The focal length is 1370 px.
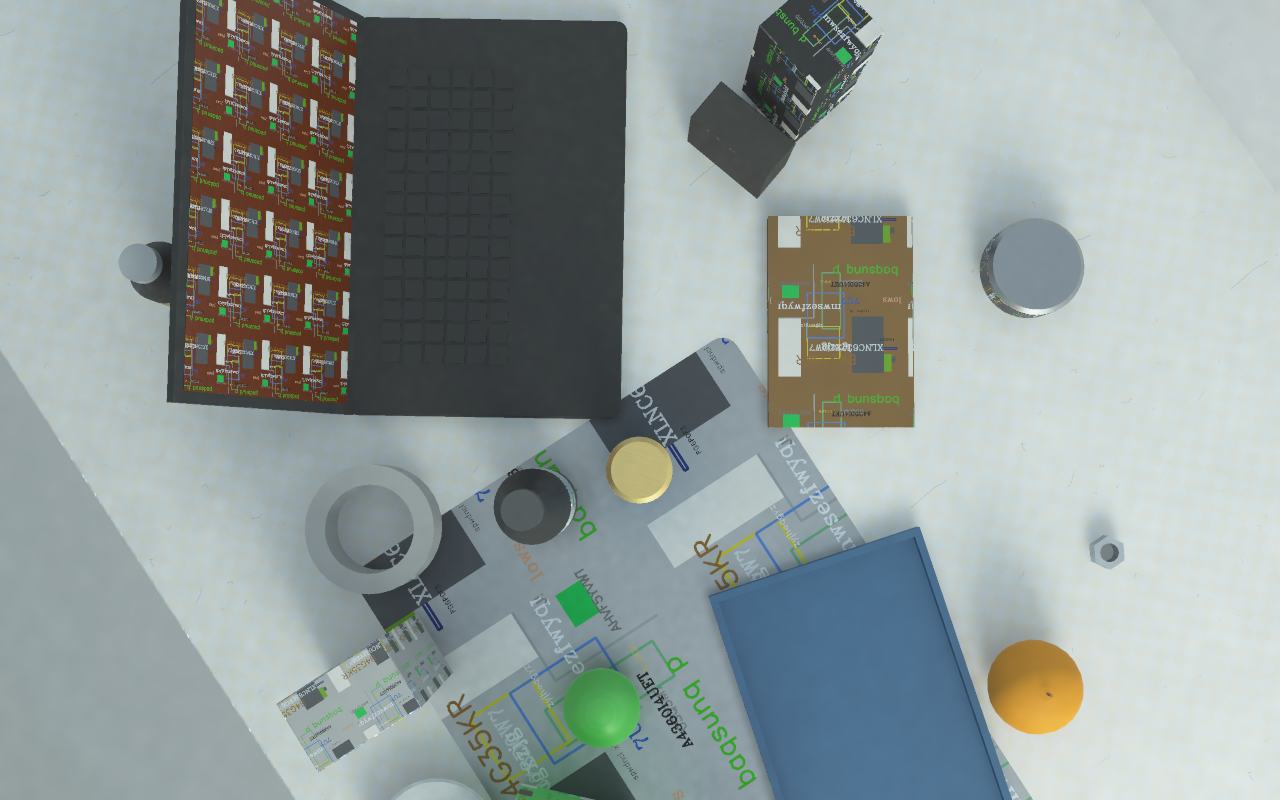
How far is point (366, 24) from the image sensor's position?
48.20 inches

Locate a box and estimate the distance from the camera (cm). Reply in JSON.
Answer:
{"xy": [808, 61], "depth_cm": 105.1}

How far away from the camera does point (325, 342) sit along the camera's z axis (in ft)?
3.845

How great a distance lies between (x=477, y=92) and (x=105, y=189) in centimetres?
34.6

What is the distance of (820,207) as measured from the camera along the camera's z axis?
122.8cm

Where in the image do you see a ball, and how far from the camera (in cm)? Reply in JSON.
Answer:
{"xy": [601, 707], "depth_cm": 114.1}

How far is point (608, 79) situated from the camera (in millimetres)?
1222

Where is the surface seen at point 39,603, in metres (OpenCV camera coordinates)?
(-0.596, 0.202, 1.357)

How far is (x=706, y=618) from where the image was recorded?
1.210 metres

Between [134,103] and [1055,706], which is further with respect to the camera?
[134,103]

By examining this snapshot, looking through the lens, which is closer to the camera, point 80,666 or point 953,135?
point 953,135

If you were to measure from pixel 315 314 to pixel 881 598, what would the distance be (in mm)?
550

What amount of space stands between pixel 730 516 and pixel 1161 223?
1.536 ft

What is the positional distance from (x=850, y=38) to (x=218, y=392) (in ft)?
1.827

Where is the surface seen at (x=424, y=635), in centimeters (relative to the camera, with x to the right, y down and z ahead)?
(-18.7, 20.4, 118.7)

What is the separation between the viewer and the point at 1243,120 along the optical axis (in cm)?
120.6

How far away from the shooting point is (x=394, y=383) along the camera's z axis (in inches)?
47.57

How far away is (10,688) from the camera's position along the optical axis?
3.958 ft
